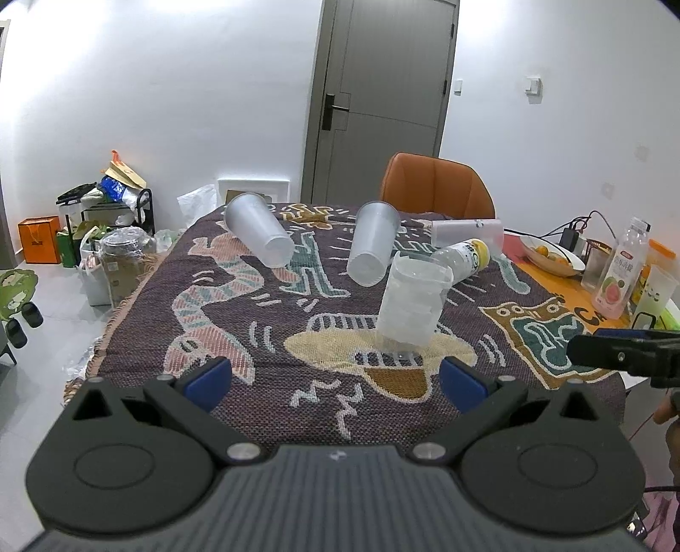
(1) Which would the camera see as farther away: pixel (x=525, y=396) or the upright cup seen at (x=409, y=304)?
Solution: the upright cup seen at (x=409, y=304)
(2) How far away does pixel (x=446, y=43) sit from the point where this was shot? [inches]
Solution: 60.9 in
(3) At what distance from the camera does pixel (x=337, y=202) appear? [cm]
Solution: 202.1 cm
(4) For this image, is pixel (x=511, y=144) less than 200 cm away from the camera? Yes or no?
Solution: yes
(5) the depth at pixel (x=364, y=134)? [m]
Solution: 1.819 m
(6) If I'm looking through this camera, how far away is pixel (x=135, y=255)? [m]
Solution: 1.211 m
